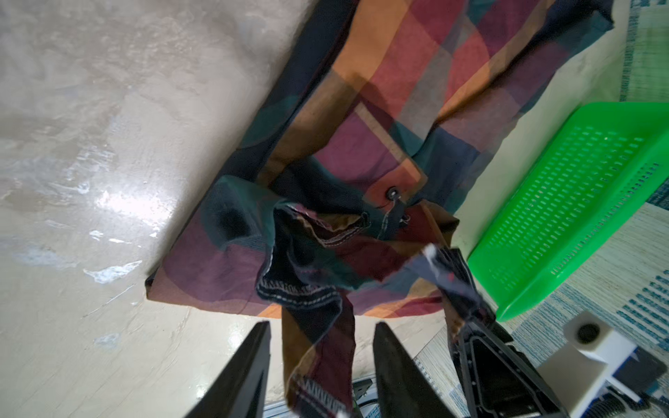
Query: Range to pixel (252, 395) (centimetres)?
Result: roughly 6.3 cm
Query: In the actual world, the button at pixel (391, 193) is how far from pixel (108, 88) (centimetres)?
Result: roughly 18.7 cm
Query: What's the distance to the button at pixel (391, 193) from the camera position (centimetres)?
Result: roughly 19.2 cm
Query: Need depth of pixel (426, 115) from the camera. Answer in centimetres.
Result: roughly 18.3 cm
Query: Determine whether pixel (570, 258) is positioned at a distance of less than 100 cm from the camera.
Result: yep
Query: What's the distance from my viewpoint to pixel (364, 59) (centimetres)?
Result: roughly 14.4 cm
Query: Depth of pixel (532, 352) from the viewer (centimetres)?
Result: roughly 54.2 cm
